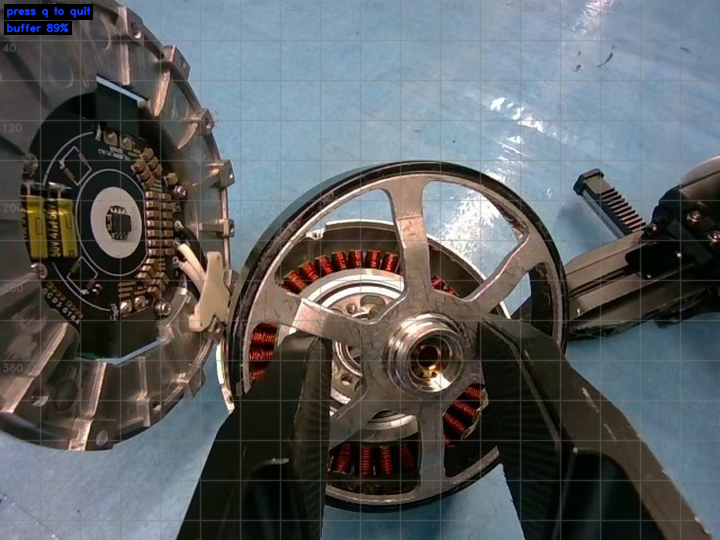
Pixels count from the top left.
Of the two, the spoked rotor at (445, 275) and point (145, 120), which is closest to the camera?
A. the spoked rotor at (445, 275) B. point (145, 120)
B
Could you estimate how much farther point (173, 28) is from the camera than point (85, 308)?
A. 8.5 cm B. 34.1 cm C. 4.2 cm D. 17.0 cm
D
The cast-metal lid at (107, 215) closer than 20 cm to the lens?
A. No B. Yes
B
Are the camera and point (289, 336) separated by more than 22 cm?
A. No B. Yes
A
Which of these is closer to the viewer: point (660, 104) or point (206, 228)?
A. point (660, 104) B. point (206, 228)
B
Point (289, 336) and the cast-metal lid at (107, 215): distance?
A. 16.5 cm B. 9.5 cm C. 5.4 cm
C
